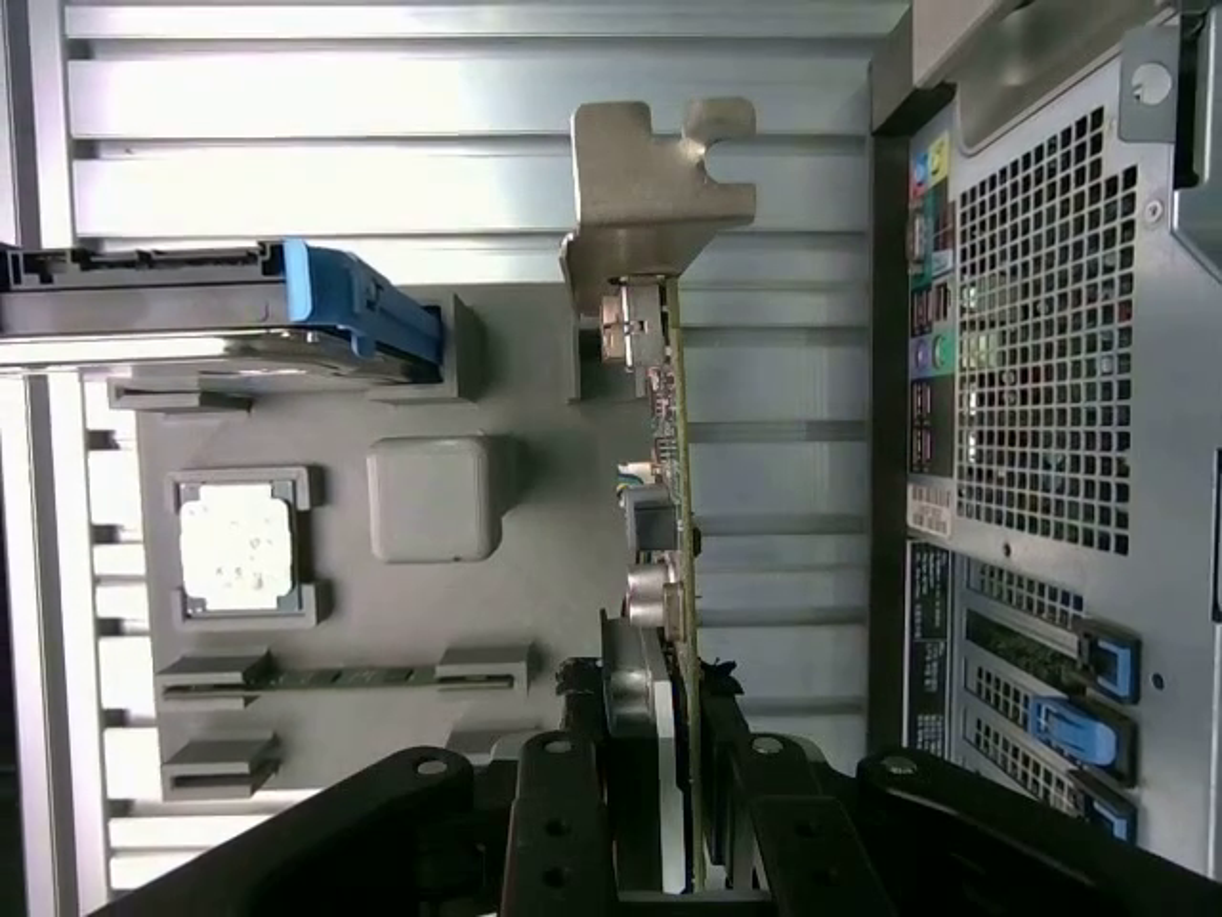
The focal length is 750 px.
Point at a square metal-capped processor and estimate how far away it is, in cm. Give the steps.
Pixel: (243, 516)
Edge pixels: (244, 468), (249, 628)
Apparent size = sqrt((249 - 244)**2 + (628 - 468)**2) = 160 px
True size ~ 6.4 cm
Distance = focal length * true size / apparent size = 750 * 6.4 / 160 = 30.0 cm
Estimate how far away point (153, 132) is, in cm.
30.6
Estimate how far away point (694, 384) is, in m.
0.312
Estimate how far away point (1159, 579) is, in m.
0.163
